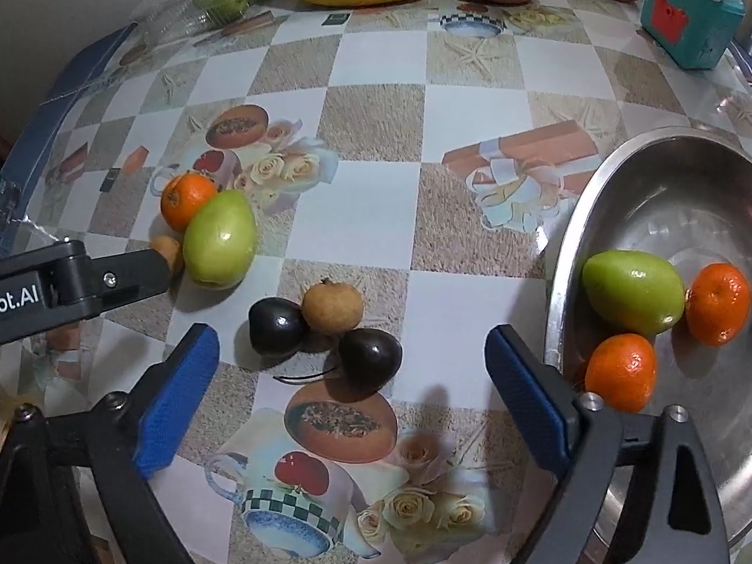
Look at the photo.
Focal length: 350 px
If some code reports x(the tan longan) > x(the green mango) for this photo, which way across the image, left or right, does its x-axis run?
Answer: Left
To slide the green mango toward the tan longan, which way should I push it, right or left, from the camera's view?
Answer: Left
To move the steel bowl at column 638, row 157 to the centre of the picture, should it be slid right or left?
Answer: Left
